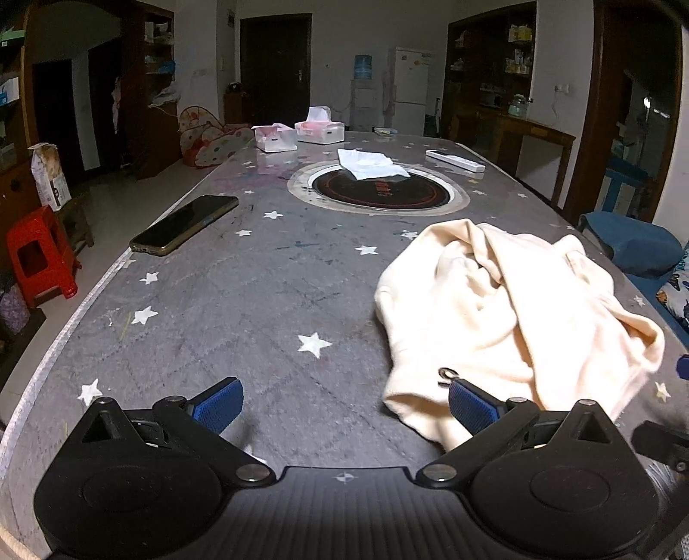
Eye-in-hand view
How much distance lies between point (306, 324) and point (310, 89), point to point (m)?
Approximately 4.903 m.
Okay, how far behind point (615, 349) does point (417, 188) sit (m)?
Approximately 0.354 m.
Tell me how far into the scene point (134, 105) sits, measured from the camera. I need it in m.
Approximately 2.462 m.
